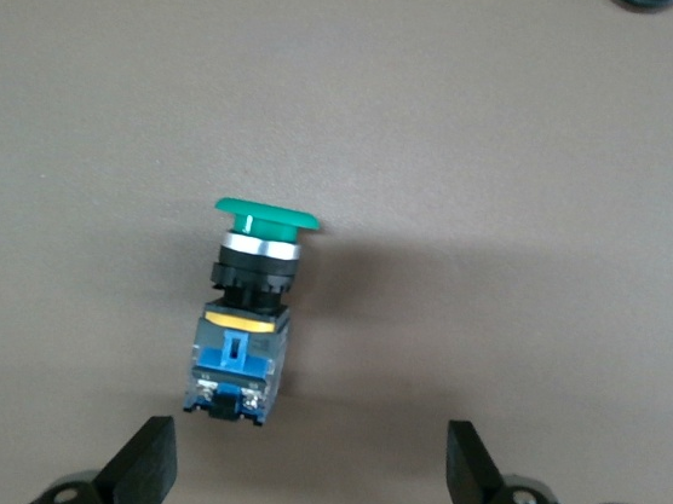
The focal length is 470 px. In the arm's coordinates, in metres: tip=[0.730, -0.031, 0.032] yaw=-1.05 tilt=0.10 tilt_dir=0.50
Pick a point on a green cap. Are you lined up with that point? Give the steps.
Green cap: pixel (259, 220)
Going straight down, the gripper lands at: (320, 401)
Gap right in the picture: about -0.019 m
Gap up in the picture: about 0.074 m
Picture right, in the arm's axes = (cos(yaw), sin(yaw)) = (cos(-1.05), sin(-1.05)) = (0.498, -0.867)
Picture up, in the arm's axes = (-sin(yaw), cos(yaw)) = (0.867, 0.498)
Move = gap right * picture right + gap up * picture up = -0.019 * (0.498, -0.867) + 0.074 * (0.867, 0.498) = (0.055, 0.053) m
Target = tip + move = (0.730, -0.031) + (0.055, 0.053) = (0.785, 0.022) m
Distance to move = sqrt(0.055^2 + 0.053^2) = 0.076 m
Lined up (within 0.02 m)? 0.076 >= 0.02, so no
